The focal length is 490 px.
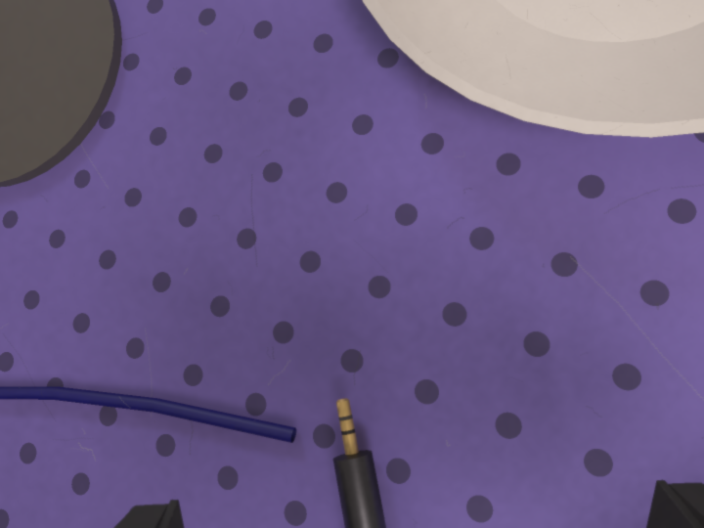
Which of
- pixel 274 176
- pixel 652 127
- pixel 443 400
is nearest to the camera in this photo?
pixel 652 127

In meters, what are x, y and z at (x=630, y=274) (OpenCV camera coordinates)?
(0.068, 0.003, 0.121)

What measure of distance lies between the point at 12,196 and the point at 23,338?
50mm

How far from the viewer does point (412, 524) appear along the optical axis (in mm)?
124

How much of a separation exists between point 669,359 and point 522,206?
0.050 metres

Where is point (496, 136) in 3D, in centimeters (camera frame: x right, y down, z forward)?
(3.9, -3.5, 13.4)

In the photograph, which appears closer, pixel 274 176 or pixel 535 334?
pixel 535 334

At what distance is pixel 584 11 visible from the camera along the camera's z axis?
0.424ft

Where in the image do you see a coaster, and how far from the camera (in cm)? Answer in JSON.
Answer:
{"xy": [53, 79], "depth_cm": 16.7}

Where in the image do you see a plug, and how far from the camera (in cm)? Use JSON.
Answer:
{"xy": [357, 477], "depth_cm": 11.9}

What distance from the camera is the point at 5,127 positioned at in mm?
169

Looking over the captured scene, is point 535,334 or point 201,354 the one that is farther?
point 201,354

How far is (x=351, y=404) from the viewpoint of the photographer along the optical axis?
0.132 meters

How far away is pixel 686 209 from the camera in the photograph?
0.394 ft

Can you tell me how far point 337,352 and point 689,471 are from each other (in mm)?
87

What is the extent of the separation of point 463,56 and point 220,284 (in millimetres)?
91

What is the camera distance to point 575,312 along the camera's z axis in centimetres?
12.2

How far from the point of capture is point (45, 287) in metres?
0.160

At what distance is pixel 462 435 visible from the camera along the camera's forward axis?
0.407 feet
